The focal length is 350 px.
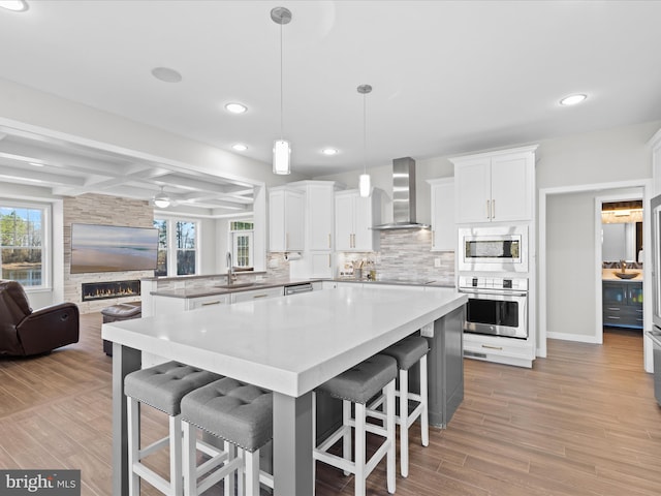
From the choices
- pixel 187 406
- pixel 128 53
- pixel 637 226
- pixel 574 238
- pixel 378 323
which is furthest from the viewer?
pixel 637 226

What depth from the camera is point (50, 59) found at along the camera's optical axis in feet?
8.13

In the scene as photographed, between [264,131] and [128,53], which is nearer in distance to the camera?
[128,53]

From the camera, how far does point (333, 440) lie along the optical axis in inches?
78.3

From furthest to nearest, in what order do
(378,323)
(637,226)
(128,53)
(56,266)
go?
(56,266) → (637,226) → (128,53) → (378,323)

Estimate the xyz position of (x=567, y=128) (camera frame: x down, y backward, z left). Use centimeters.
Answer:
(-133, -390, -265)

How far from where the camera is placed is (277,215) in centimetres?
523

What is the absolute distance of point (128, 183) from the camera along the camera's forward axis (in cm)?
611

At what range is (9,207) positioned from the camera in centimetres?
659

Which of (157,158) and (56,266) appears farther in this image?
(56,266)

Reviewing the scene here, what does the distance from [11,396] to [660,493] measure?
474cm

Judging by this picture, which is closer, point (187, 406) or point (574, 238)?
point (187, 406)

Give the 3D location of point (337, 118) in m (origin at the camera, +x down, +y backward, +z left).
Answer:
(-1.34, -3.61, -0.07)

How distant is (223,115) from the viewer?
11.4ft

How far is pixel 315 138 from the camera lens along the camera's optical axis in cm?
424

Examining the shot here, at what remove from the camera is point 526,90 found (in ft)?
9.86

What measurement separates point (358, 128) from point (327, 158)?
4.14ft

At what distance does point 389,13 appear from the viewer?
6.72ft

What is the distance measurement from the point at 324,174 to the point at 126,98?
3.43m

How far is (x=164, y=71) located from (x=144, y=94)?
1.69 feet

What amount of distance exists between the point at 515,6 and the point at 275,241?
398 centimetres

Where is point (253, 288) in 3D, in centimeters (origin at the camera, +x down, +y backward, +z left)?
(49, -422, 93)

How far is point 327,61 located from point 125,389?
2.39 meters
